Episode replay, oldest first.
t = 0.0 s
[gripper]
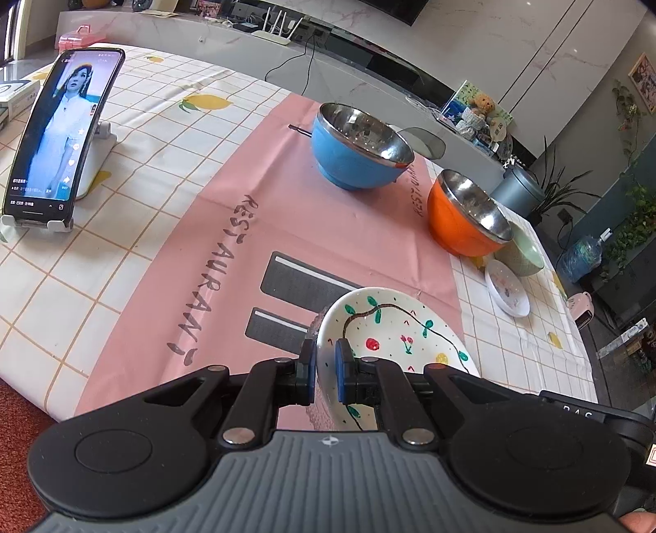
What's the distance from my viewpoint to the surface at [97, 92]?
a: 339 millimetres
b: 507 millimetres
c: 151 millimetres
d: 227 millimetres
c
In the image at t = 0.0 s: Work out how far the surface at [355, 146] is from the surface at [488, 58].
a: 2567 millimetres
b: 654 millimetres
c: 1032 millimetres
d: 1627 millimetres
d
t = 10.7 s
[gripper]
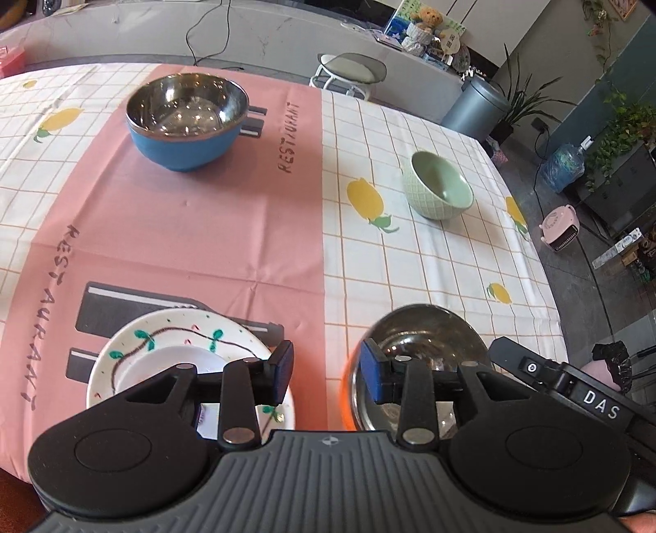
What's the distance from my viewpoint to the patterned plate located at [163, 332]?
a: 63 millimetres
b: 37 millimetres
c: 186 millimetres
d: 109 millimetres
c
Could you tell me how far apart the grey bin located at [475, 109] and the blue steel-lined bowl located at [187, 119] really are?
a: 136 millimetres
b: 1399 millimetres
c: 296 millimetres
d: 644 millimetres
b
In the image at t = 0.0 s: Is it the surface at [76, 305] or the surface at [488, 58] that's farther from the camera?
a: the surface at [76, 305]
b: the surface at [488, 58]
b
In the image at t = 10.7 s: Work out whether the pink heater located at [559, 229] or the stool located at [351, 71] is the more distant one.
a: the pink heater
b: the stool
a
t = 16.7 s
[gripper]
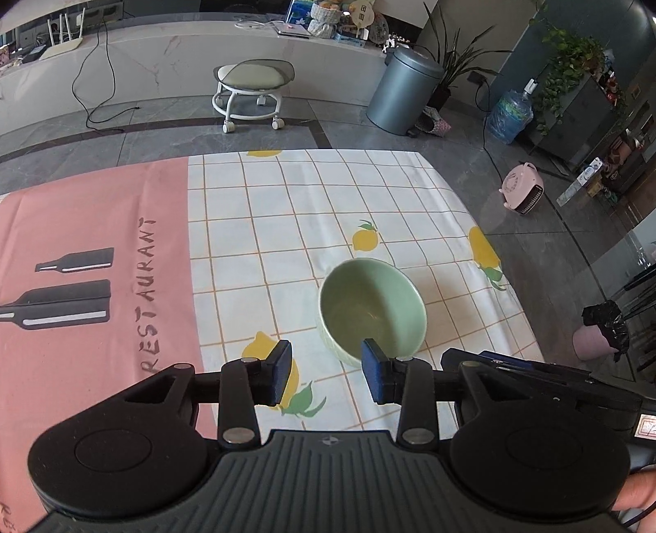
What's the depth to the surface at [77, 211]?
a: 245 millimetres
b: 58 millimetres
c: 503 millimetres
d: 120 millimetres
a
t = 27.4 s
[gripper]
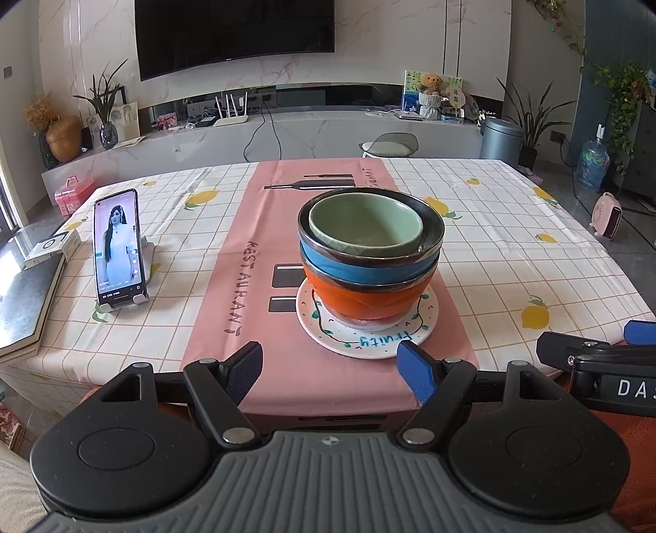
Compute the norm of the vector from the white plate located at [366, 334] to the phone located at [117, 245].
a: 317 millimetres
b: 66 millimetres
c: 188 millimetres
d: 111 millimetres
a
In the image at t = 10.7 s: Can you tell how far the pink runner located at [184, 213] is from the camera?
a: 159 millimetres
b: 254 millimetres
b
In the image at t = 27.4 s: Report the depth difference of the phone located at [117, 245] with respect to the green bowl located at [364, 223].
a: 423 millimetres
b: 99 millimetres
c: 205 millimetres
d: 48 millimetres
d
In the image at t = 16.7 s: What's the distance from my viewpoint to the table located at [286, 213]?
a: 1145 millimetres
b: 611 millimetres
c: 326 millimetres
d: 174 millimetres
c
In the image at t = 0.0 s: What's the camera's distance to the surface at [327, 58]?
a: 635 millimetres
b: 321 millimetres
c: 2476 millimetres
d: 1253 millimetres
d
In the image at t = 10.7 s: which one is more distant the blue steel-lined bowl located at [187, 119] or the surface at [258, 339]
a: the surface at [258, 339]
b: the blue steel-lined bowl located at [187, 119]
b
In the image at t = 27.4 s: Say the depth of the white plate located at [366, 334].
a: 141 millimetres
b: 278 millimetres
b
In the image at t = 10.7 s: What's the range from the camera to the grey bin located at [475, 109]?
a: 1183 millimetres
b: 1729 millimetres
a
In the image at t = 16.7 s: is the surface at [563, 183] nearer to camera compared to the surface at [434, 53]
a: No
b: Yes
a
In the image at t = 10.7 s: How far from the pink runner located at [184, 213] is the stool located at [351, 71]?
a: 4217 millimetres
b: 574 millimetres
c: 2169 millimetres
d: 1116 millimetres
d
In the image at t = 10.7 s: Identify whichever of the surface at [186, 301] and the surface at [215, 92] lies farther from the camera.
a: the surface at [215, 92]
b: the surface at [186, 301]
a
